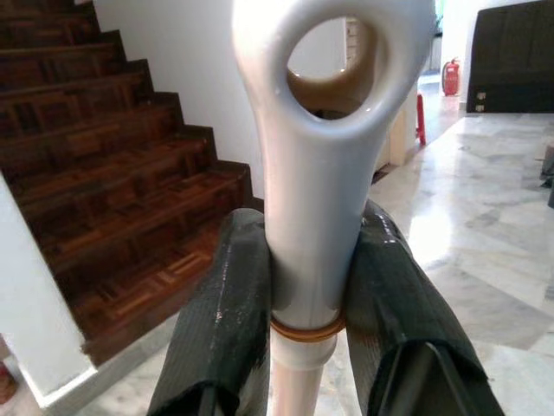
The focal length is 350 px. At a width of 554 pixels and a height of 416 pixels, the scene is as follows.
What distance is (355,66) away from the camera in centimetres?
6.4

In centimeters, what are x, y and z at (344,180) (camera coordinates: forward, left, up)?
(6.4, -1.2, 0.5)

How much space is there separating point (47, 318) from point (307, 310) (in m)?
1.057

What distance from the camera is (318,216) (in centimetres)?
6.8

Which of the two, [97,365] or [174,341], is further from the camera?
[97,365]

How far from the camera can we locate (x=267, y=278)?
7.2 cm

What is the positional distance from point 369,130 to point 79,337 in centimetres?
114.4

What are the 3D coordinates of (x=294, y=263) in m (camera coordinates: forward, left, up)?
(0.076, -0.003, -0.012)

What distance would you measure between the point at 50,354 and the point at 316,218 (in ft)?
3.703

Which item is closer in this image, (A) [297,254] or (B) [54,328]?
(A) [297,254]

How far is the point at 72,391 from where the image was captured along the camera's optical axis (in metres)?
0.980

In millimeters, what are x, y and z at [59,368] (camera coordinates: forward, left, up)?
(958, 598, -442)

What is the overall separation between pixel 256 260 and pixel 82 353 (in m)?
1.140

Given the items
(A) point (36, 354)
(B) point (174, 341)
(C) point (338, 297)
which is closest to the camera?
(B) point (174, 341)

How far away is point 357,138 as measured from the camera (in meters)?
0.060

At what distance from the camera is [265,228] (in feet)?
0.264

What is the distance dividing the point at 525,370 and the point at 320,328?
3.840 ft

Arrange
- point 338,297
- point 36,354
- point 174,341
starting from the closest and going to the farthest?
point 174,341 < point 338,297 < point 36,354

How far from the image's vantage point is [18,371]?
1.113 metres

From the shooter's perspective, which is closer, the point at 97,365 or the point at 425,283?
the point at 425,283

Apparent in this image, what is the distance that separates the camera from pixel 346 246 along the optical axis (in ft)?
0.246

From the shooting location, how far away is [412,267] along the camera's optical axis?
7.1 centimetres

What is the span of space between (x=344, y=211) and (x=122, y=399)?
1.205 metres
